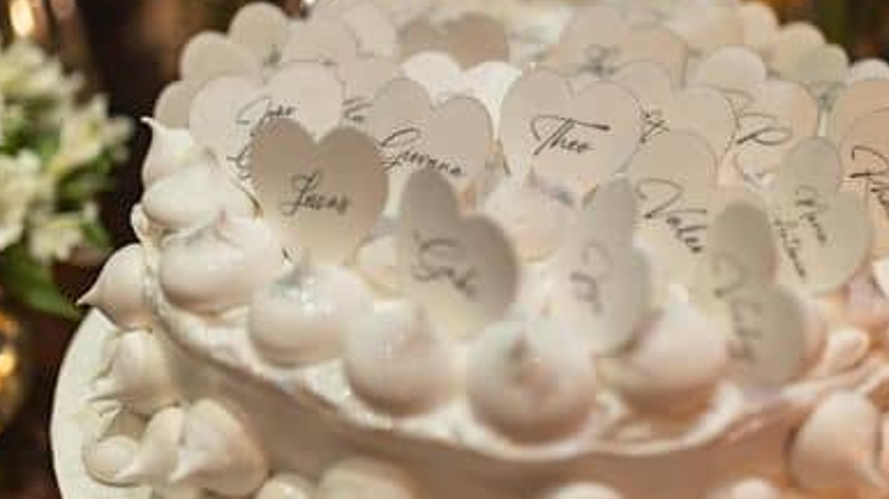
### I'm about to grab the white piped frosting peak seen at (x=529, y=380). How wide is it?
Approx. 35 millimetres.

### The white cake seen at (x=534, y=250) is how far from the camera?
Approx. 586 millimetres.

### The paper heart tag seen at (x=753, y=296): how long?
Approx. 50 millimetres.

